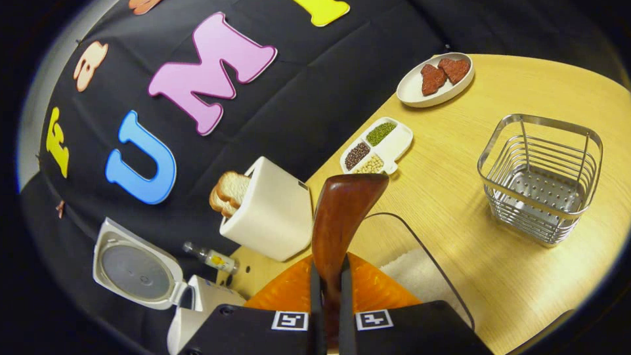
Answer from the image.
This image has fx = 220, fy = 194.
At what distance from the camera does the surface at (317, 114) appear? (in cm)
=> Close to 61.1 centimeters.
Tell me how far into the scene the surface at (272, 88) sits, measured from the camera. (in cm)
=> Its depth is about 55.6 centimeters.
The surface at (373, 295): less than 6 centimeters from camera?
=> No
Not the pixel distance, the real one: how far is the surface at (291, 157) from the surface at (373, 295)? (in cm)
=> Roughly 59.9 centimeters in a straight line.
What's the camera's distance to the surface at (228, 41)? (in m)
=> It's 0.461 meters away.
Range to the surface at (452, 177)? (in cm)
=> Maybe 24.0 centimeters.
